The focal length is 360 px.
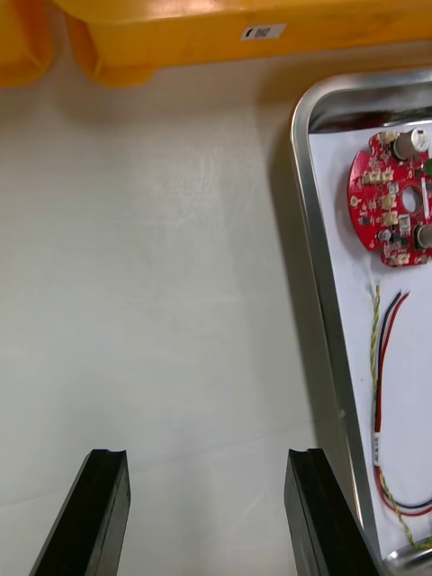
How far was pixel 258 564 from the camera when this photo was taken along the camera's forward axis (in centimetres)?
23.4

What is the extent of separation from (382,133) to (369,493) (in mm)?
231

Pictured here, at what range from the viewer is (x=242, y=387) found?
231 millimetres

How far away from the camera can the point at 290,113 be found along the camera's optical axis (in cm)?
23.5

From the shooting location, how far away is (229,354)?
9.02 inches

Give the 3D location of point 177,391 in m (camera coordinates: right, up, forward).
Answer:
(-0.019, -0.065, 0.223)

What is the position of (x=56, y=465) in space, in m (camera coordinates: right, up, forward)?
(-0.091, -0.107, 0.211)

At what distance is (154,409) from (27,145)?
174 mm

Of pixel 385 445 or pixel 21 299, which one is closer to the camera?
pixel 21 299

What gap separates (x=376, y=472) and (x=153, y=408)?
0.167 metres

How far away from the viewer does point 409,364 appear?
0.251 metres

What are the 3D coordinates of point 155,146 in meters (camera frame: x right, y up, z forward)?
(-0.033, 0.087, 0.218)

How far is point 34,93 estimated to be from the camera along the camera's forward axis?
0.206 metres

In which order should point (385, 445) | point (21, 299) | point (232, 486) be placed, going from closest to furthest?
point (21, 299), point (232, 486), point (385, 445)

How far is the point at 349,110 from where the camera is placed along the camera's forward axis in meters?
0.228

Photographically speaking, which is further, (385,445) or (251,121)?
(385,445)

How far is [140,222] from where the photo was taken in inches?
8.57

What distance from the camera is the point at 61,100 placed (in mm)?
208

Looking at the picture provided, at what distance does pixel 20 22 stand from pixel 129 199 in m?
0.098

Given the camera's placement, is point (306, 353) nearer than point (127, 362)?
No

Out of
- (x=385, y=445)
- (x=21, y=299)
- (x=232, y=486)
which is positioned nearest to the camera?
(x=21, y=299)

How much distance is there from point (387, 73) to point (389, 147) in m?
0.043

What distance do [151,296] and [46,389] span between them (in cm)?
8.3
